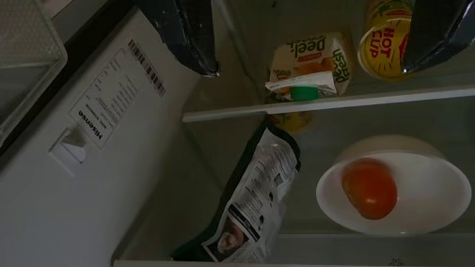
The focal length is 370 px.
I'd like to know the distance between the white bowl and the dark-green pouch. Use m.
0.208

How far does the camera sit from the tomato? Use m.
0.419

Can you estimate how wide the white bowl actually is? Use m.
0.163

